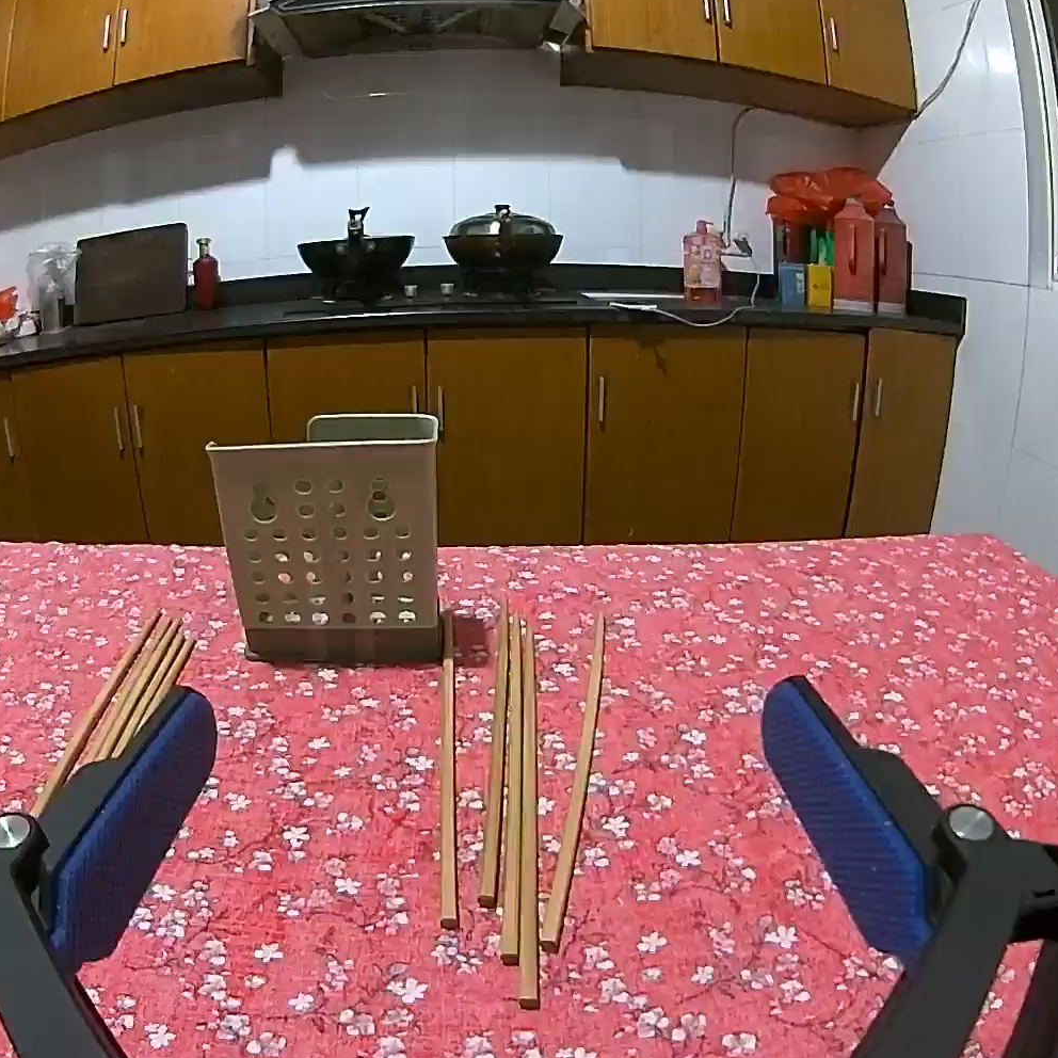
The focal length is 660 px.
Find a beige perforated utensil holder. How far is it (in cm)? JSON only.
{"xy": [329, 525], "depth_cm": 36.8}
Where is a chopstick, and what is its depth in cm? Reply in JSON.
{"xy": [595, 679], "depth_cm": 37.8}
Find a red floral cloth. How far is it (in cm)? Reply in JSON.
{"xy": [287, 988], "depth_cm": 18.5}
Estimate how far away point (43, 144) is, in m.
1.640
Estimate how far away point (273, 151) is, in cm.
178.1
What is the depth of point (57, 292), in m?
1.749
